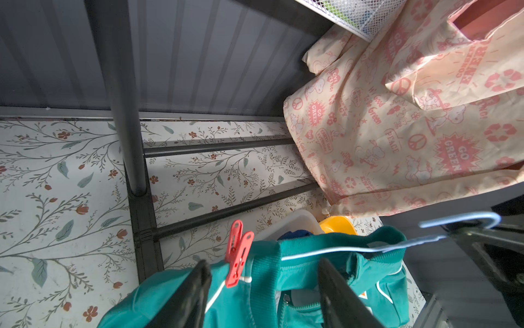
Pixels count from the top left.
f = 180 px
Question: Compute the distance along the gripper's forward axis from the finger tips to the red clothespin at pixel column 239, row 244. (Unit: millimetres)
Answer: That'd be 61 mm.

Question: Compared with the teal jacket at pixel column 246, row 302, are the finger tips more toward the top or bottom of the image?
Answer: The finger tips are closer to the top edge than the teal jacket at pixel column 246, row 302.

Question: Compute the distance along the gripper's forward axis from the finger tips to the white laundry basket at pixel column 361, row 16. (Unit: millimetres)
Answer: That'd be 347 mm.

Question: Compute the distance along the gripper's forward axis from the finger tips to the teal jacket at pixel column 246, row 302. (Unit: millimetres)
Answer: That'd be 38 mm.

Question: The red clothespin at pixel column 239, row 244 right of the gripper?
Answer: no

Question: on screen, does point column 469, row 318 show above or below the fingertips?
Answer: In the frame, point column 469, row 318 is below the fingertips.

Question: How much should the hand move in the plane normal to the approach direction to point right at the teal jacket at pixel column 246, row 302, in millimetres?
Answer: Aligning the claw with the teal jacket at pixel column 246, row 302 in the tool frame takes 15 mm left and 101 mm down.

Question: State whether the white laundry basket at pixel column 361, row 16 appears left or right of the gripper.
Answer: That's right.

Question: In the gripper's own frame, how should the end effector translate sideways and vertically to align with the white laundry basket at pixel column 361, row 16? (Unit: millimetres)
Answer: It's 180 mm right and 161 mm up in the gripper's frame.

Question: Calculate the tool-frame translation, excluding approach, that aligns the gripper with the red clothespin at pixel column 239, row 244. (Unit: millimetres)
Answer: Aligning the claw with the red clothespin at pixel column 239, row 244 in the tool frame takes 22 mm left and 54 mm down.

